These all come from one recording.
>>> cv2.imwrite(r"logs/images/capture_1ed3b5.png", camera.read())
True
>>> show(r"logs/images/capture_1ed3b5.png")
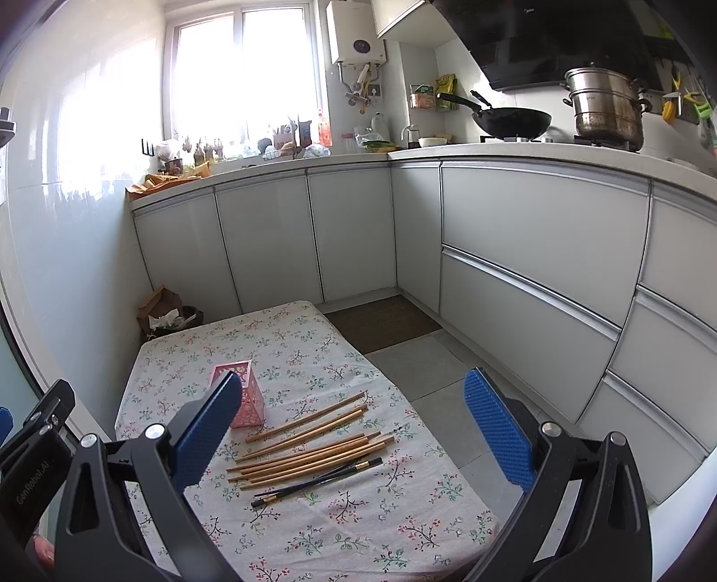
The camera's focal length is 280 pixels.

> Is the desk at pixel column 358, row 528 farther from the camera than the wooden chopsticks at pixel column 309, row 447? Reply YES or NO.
NO
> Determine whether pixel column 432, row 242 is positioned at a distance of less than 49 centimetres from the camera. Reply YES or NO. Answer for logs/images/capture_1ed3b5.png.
NO
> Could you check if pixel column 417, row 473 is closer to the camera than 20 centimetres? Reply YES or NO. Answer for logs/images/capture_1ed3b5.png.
NO
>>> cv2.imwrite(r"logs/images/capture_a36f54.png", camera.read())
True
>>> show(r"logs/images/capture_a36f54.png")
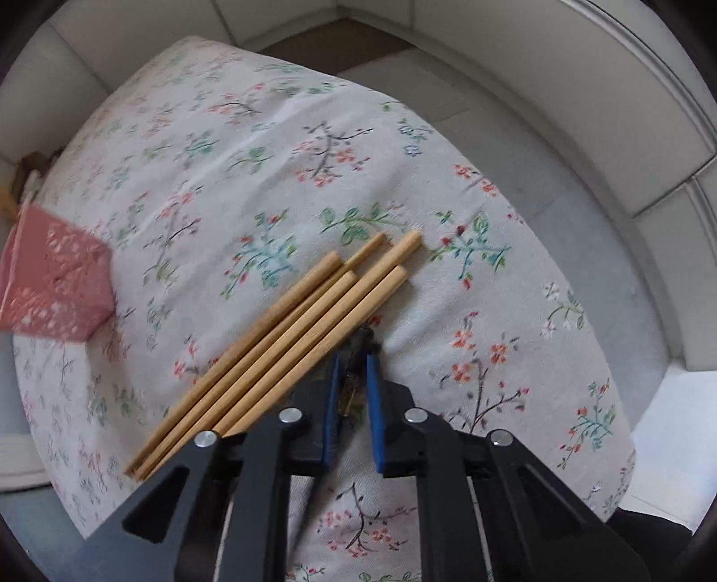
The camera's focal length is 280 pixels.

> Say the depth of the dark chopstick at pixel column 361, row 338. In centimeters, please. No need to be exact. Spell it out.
twelve centimetres
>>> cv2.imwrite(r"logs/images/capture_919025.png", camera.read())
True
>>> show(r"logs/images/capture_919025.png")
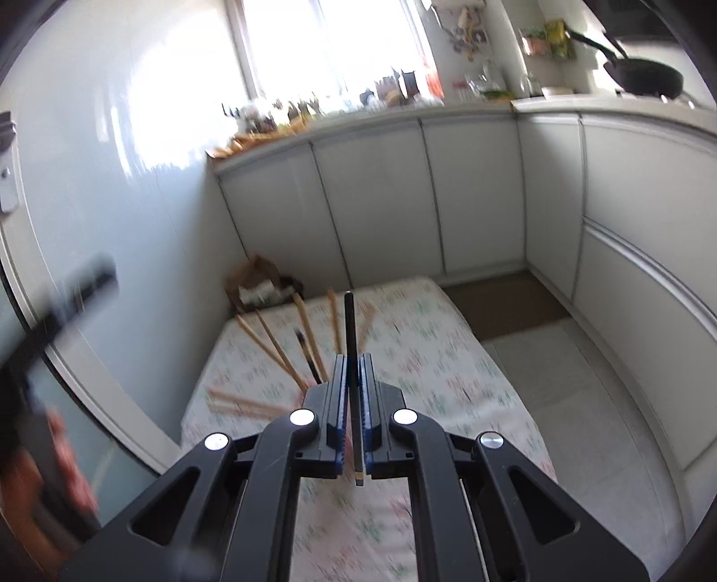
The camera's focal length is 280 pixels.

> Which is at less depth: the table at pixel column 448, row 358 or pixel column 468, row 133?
the table at pixel column 448, row 358
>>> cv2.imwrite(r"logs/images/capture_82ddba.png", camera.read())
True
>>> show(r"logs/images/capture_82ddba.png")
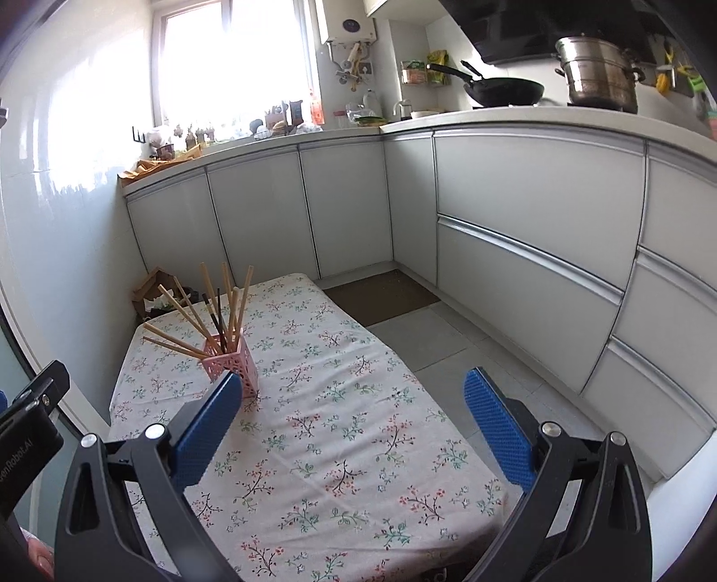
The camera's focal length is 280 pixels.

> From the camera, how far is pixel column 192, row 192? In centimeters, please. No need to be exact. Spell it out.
ninety-four centimetres
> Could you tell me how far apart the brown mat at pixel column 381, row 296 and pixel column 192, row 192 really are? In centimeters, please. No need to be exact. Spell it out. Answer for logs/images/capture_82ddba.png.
ninety-eight centimetres
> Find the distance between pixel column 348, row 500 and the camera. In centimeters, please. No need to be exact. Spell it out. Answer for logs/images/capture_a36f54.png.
eleven centimetres
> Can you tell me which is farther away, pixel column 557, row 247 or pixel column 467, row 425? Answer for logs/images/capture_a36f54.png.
pixel column 557, row 247
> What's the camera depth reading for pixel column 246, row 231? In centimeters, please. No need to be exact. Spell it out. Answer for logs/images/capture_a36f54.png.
fifteen centimetres
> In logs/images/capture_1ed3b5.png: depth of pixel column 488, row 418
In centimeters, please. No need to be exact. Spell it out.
nine centimetres
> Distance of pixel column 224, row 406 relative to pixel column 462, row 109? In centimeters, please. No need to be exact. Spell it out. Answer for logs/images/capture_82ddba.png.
one hundred seventy centimetres
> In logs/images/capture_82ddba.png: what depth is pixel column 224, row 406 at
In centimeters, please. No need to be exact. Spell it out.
nine centimetres
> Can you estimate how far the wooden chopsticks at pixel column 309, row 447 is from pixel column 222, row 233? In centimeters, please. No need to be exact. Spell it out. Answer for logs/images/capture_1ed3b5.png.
ninety-seven centimetres
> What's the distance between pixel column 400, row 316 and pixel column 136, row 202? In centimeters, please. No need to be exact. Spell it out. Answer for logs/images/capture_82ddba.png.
one hundred twenty-five centimetres
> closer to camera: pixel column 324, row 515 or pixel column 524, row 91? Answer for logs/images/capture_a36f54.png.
pixel column 324, row 515
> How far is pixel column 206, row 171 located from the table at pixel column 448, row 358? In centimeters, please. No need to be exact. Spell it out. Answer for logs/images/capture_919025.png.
one hundred one centimetres
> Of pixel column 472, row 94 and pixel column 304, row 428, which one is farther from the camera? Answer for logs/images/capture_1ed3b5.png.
pixel column 472, row 94
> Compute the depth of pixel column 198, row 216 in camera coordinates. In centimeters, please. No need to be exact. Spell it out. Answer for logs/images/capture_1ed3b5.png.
ninety-nine centimetres
